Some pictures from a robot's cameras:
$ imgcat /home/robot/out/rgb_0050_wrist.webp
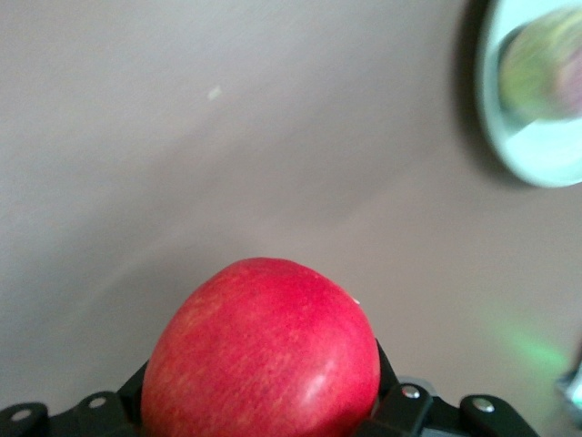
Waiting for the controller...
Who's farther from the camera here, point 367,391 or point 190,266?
Point 190,266.
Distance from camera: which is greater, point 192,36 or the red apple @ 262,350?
Point 192,36.
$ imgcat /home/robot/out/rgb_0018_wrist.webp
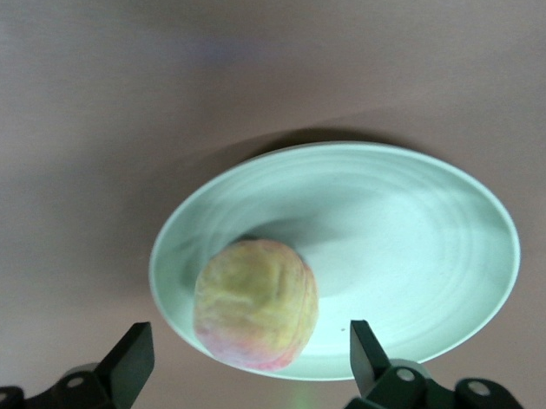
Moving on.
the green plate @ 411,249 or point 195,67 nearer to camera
Point 195,67.
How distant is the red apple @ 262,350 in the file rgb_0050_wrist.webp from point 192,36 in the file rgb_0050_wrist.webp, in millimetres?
188 millimeters.
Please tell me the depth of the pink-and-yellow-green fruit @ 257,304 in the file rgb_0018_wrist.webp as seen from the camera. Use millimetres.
182 millimeters.
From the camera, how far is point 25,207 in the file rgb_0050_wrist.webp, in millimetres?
207 millimeters.
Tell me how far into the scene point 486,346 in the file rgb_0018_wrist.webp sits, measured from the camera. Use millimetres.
294 millimeters.
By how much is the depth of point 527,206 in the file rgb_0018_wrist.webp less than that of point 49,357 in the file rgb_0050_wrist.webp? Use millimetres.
43 millimeters.
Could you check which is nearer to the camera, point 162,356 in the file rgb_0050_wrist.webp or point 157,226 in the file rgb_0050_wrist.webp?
Point 162,356 in the file rgb_0050_wrist.webp.
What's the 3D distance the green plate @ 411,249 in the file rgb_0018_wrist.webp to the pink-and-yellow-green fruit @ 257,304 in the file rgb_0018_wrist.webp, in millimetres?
106 millimeters.
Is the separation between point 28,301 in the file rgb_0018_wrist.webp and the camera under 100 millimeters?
No.
